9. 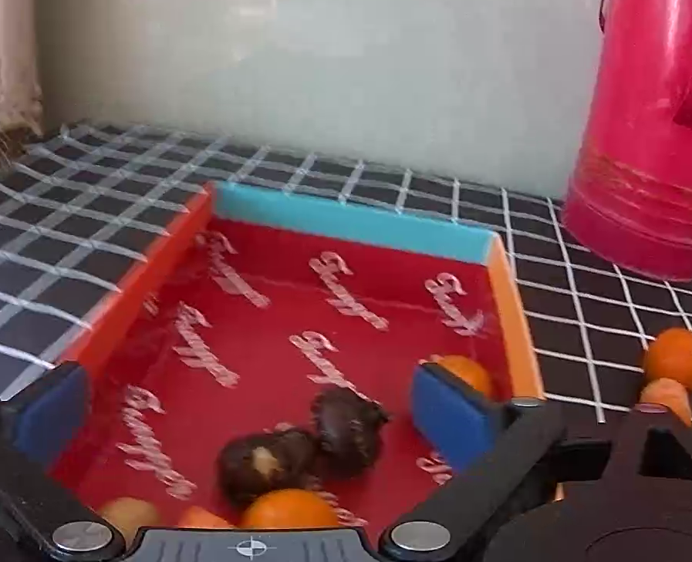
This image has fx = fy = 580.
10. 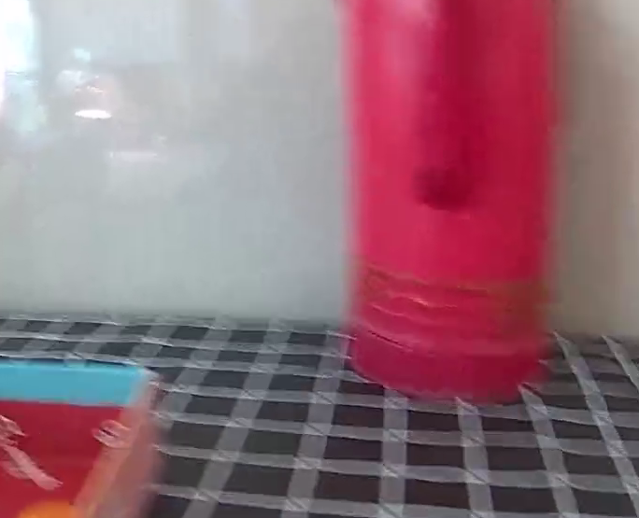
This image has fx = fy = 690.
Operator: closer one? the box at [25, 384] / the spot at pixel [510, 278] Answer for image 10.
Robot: box at [25, 384]
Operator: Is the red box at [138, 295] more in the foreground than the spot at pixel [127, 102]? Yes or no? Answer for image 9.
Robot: yes
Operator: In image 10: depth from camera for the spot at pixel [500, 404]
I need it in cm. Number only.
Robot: 44
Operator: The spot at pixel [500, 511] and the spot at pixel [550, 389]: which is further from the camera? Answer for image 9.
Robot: spot at pixel [550, 389]
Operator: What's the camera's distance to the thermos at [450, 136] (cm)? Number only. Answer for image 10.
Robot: 39
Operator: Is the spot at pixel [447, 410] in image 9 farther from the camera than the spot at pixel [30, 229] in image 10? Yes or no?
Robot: no
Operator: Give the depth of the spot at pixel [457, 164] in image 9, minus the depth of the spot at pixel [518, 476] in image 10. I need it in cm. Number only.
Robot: 20
